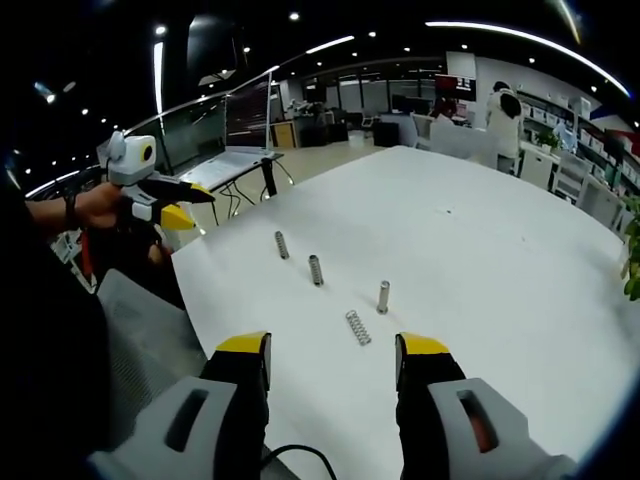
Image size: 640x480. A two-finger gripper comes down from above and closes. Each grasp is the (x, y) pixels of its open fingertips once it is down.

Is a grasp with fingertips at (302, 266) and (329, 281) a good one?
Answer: Yes

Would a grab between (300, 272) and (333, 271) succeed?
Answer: Yes

